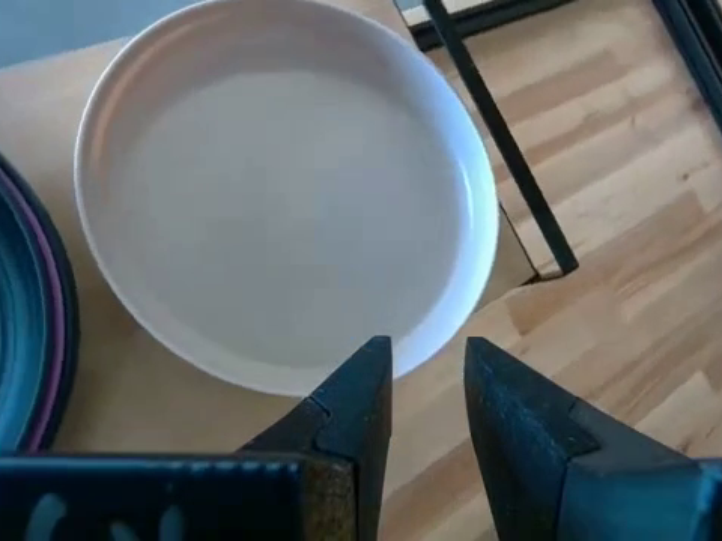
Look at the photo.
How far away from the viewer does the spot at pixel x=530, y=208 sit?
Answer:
247 mm
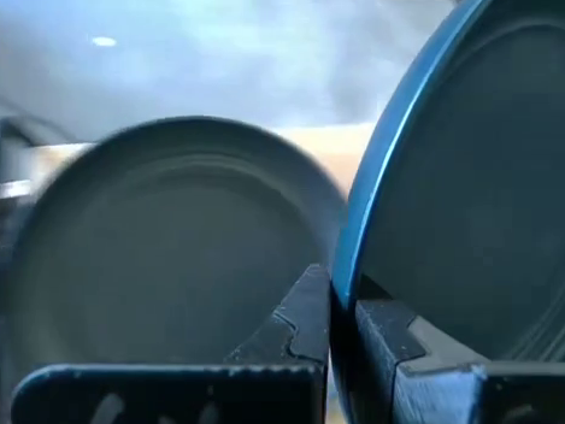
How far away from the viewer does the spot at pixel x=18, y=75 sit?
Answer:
1373 mm
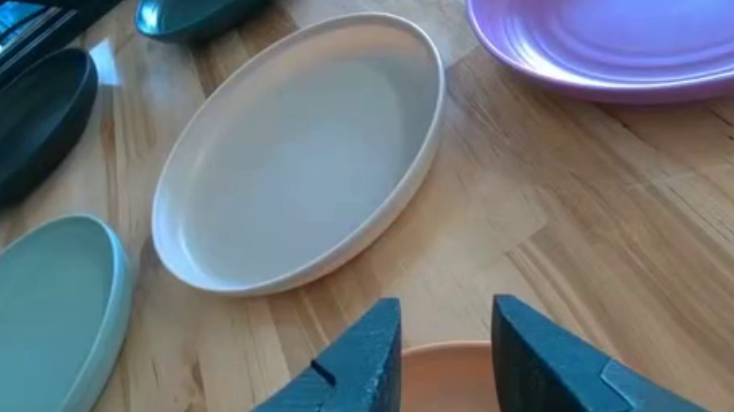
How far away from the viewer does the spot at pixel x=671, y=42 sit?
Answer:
217 mm
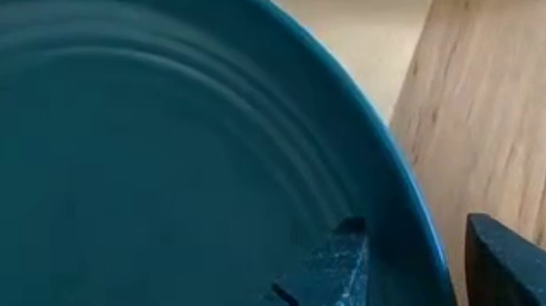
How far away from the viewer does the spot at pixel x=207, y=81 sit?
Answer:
137 mm
